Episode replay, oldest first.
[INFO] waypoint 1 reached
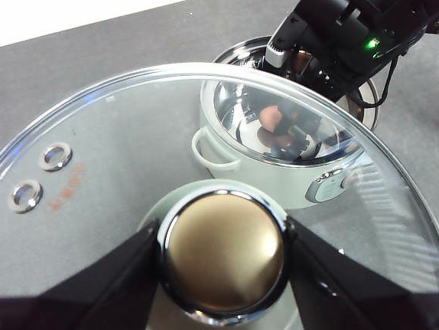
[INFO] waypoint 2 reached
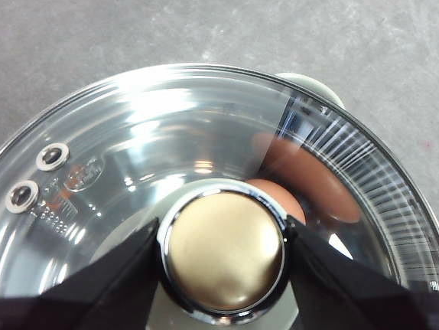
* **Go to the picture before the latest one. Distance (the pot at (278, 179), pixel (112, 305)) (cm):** 36.2
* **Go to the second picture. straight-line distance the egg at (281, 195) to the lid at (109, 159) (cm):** 9.9
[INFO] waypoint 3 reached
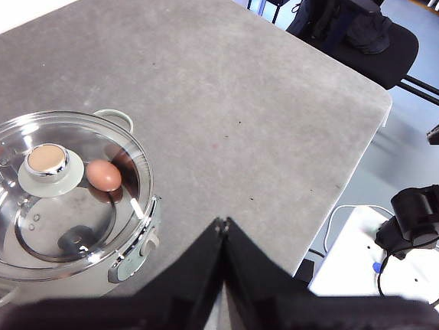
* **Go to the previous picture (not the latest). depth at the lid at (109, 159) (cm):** 19.4
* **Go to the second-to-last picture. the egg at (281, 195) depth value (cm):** 19.8
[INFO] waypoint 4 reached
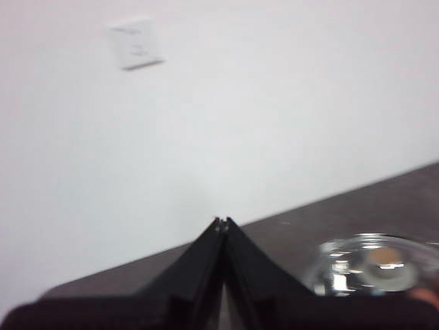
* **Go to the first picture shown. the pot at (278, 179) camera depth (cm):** 43.0
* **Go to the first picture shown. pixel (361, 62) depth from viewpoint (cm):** 34.1
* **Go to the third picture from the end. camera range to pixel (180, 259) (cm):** 10.9
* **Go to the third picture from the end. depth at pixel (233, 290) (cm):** 10.6
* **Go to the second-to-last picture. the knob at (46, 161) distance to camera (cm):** 39.0
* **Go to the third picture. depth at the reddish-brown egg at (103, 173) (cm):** 51.2
